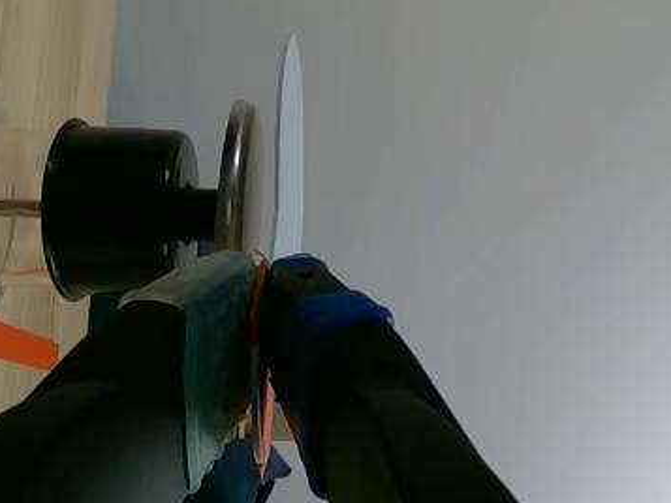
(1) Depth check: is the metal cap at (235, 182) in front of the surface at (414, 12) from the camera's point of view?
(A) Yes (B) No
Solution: A
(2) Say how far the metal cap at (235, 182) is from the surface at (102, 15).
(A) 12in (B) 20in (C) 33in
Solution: B
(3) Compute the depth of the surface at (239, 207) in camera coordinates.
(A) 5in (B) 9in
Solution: A
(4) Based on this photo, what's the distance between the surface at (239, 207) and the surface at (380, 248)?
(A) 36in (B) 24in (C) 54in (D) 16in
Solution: A
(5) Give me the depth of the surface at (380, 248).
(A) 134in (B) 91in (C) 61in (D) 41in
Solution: D
